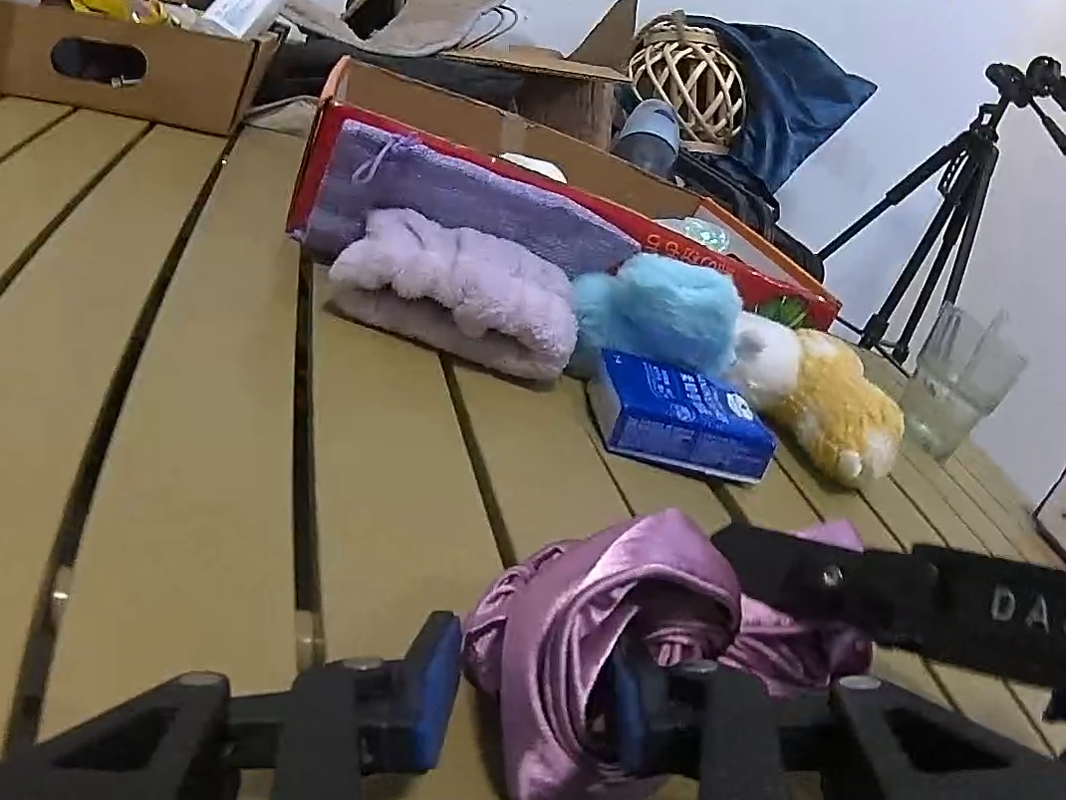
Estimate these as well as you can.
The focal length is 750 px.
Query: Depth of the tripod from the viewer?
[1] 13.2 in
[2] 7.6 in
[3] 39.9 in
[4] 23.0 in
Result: 3
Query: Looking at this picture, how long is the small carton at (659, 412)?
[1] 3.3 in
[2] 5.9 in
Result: 1
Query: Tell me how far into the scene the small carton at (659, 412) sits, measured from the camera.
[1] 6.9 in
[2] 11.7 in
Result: 2
